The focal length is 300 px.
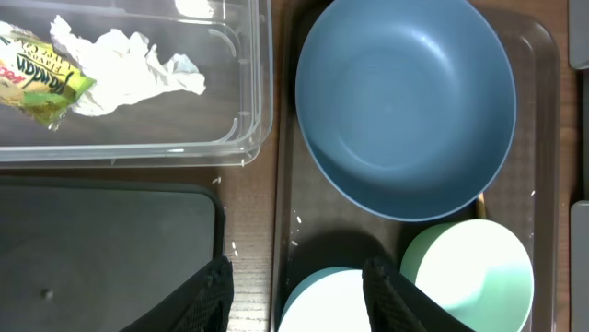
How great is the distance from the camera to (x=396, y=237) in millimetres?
294

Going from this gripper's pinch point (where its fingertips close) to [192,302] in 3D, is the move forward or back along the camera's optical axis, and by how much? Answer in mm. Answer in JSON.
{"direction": "back", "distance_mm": 31}

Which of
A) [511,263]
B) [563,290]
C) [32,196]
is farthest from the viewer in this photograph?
[563,290]

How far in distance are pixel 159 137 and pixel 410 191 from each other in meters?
0.227

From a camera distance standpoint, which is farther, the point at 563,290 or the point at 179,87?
the point at 563,290

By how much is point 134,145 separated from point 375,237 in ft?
0.759

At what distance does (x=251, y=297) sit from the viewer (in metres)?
0.268

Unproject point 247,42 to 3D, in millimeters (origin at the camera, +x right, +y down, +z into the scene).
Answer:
(-45, -111, 269)

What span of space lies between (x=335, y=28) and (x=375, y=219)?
7.05 inches

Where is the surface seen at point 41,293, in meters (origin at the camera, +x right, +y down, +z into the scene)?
(-0.200, 0.099, 0.232)

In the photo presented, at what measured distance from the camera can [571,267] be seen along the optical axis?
337mm

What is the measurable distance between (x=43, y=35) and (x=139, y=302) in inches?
9.01

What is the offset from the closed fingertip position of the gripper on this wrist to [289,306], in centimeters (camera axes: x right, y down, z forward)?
(-0.5, 7.9, 14.4)

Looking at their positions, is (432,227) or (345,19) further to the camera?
(432,227)

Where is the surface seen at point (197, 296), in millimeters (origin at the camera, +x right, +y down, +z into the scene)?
(-22, 29, 66)

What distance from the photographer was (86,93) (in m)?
0.212

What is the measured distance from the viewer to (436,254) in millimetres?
293

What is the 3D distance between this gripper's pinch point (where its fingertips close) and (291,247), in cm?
18.2

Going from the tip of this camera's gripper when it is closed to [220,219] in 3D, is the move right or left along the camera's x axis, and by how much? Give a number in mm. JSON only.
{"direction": "left", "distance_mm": 66}

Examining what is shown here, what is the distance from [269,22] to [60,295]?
11.26 inches

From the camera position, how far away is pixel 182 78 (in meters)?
0.238

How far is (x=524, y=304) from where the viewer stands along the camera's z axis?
0.270 metres

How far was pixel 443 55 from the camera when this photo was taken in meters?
0.293

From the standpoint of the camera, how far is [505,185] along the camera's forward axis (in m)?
0.320

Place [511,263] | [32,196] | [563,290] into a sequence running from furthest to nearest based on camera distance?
[563,290] → [511,263] → [32,196]

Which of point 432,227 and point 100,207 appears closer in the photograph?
point 100,207

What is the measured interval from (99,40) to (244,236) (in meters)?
0.187
